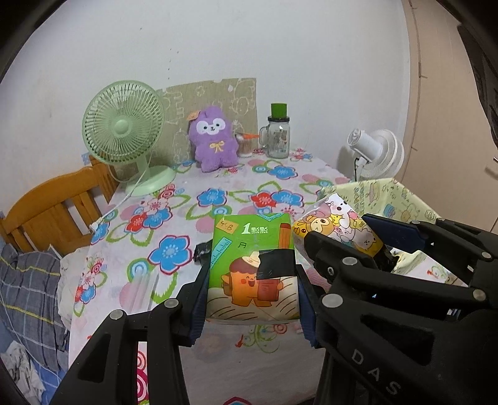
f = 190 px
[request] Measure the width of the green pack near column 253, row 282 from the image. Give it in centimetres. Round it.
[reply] 5
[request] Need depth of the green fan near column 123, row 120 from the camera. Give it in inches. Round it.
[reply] 13
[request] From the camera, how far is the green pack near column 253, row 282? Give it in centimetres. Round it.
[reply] 10
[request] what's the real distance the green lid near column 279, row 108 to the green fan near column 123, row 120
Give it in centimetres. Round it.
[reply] 45
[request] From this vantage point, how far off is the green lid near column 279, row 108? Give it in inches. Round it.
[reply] 21
